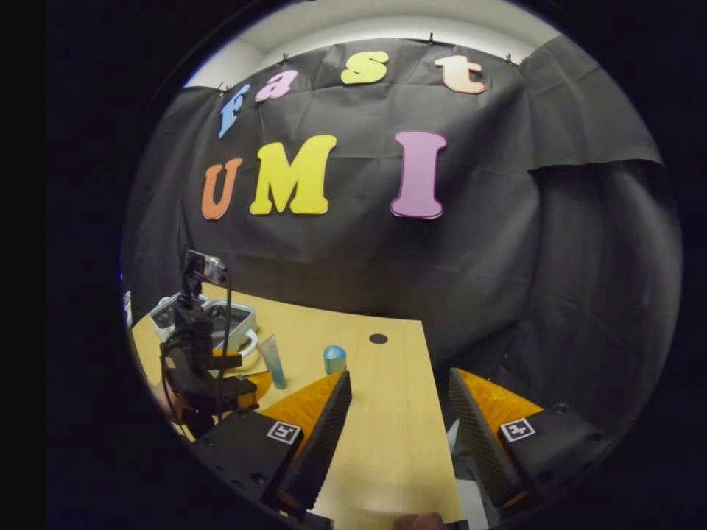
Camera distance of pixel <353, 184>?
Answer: 805 mm
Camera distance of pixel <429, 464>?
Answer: 253 mm
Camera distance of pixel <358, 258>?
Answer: 850 mm
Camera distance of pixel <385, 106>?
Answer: 729 mm
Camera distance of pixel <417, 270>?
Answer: 814 mm
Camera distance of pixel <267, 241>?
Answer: 913 mm
